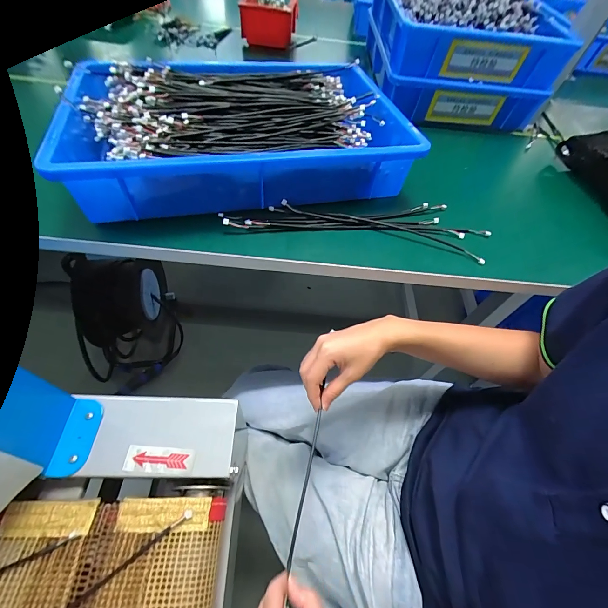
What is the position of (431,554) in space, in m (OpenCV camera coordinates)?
(0.134, 0.264, 0.318)

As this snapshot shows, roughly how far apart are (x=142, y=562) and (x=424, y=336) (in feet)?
1.205

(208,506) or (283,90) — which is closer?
(208,506)

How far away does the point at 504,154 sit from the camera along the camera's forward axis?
0.615 m

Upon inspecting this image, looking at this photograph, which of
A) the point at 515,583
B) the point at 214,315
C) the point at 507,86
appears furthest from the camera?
the point at 214,315

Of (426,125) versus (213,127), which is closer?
(213,127)

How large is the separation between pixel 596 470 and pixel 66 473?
0.465m

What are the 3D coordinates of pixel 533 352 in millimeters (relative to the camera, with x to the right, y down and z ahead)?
(264, 56, 346)

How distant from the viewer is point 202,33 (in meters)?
0.701

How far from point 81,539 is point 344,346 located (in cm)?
32.3

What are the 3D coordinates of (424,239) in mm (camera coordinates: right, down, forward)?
(156, -83, 388)

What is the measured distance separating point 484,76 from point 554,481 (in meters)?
0.613

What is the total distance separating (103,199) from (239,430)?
1.345ft

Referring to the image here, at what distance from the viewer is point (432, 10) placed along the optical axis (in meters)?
0.529

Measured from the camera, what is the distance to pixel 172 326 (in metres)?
1.021

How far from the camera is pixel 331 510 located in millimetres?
407

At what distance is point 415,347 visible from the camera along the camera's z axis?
1.149ft

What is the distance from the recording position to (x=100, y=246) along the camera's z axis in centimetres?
34.0

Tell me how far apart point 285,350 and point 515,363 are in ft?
2.897

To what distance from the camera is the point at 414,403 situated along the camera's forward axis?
453mm

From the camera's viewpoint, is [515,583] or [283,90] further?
[283,90]

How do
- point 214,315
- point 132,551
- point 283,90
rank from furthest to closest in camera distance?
point 214,315, point 283,90, point 132,551

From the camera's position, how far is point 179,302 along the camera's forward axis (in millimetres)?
1127
